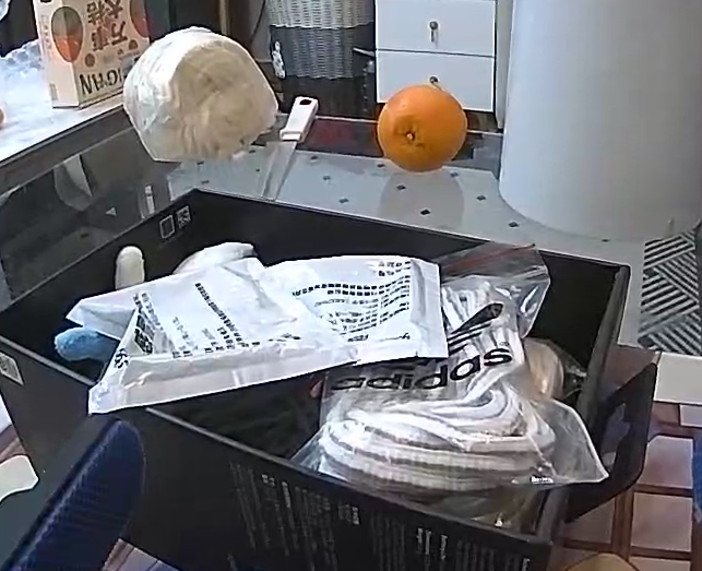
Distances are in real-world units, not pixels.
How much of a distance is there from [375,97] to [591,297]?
6.086ft

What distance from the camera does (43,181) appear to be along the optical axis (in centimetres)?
51.8

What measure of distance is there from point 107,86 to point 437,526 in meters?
1.113

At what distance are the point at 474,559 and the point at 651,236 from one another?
31.4 cm

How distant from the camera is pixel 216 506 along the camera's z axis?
16.1cm

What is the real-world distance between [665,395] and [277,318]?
16.6 cm

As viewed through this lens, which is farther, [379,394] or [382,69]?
[382,69]

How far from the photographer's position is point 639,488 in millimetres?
214

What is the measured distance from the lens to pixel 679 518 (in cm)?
20.0

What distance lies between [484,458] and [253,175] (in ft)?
1.278

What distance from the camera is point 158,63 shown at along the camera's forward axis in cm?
50.2

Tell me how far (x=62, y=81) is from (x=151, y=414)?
1.050m

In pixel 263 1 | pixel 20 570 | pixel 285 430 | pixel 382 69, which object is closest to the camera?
pixel 20 570

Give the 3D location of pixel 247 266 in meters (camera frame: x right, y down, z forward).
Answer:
(-0.035, -0.006, 0.228)

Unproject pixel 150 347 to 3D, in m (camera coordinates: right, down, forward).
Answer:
(-0.053, 0.017, 0.170)

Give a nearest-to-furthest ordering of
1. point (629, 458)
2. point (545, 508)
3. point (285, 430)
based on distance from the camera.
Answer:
point (545, 508)
point (629, 458)
point (285, 430)

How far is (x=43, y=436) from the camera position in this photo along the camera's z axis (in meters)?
0.196

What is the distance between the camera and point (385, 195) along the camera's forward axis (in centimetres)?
45.1

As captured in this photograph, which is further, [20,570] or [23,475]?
[23,475]

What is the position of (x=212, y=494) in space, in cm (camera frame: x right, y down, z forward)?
(-3.5, 5.2, 15.8)

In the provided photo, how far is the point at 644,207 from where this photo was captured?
14.81 inches

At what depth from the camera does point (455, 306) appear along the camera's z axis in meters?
0.201
